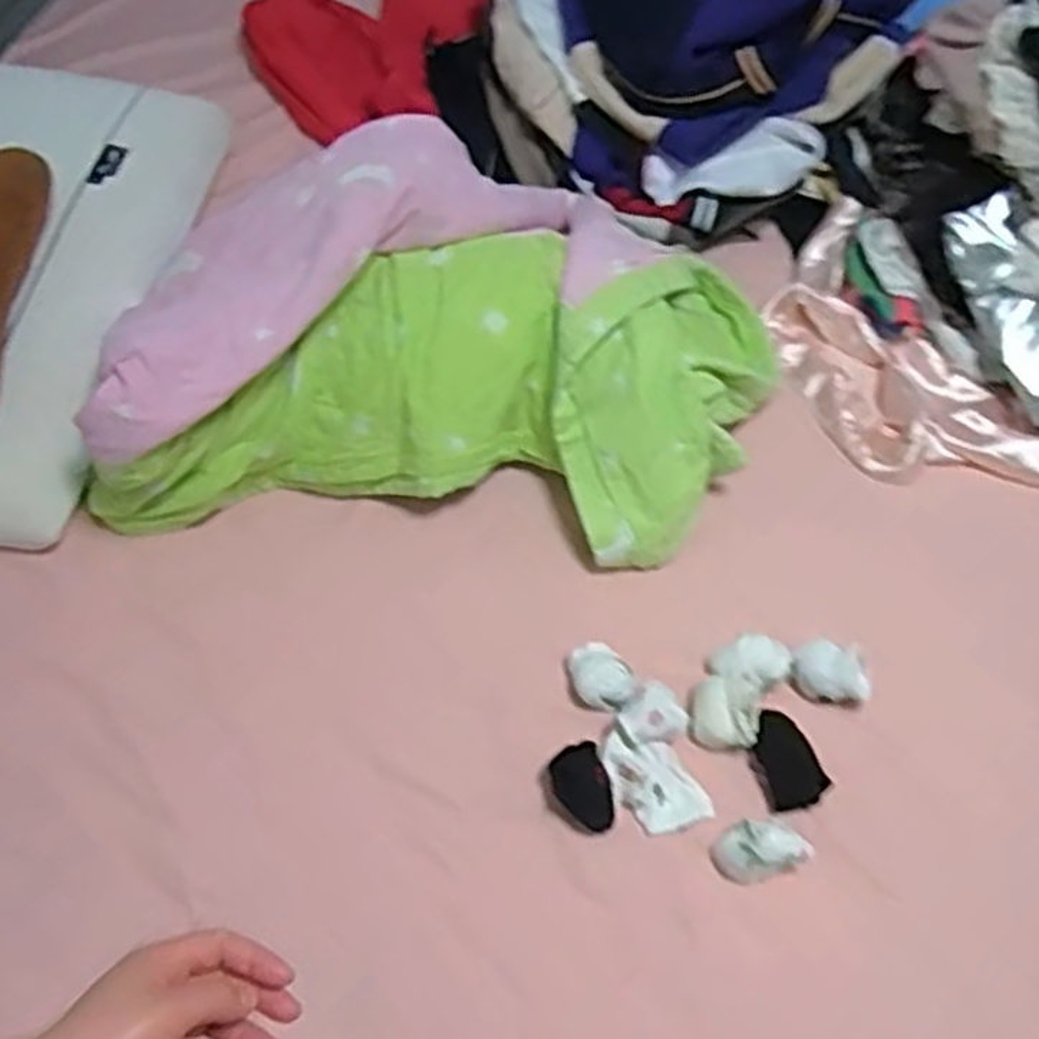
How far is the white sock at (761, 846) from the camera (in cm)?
85.4
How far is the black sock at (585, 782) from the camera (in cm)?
88.7
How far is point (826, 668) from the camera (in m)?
0.920
